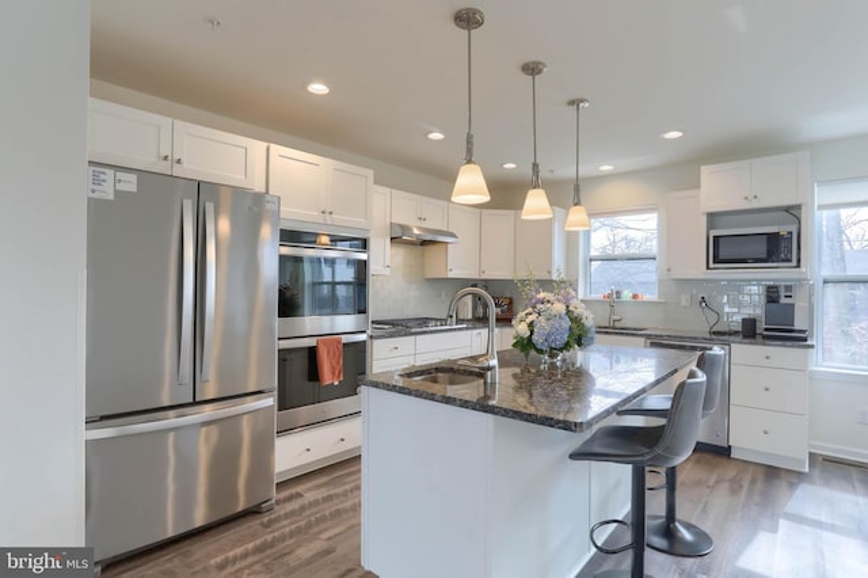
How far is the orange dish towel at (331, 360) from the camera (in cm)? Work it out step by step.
Edges: (328, 336), (331, 385)
Real size ≈ 34.6 cm
Size in the image = √((331 − 328)² + (385 − 336)²) = 49 px
Focal length ≈ 460 px
Depth = focal length × real size ÷ size in the image = 460 × 34.6 ÷ 49 = 324.8 cm
